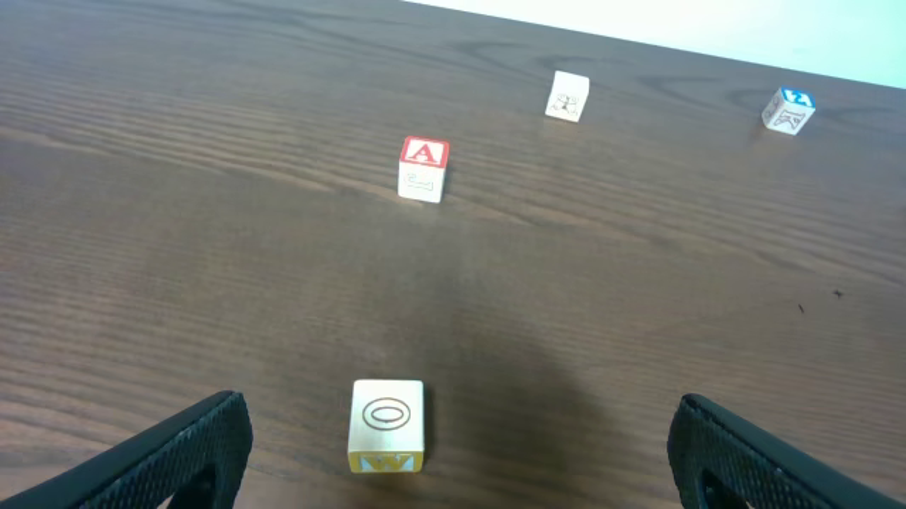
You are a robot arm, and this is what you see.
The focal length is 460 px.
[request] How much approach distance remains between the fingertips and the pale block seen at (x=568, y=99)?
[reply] 34.4cm.
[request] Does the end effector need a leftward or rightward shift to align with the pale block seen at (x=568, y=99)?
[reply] Right.
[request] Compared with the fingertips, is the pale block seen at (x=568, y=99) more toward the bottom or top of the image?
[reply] Top.
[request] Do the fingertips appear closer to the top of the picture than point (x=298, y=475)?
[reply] Yes.
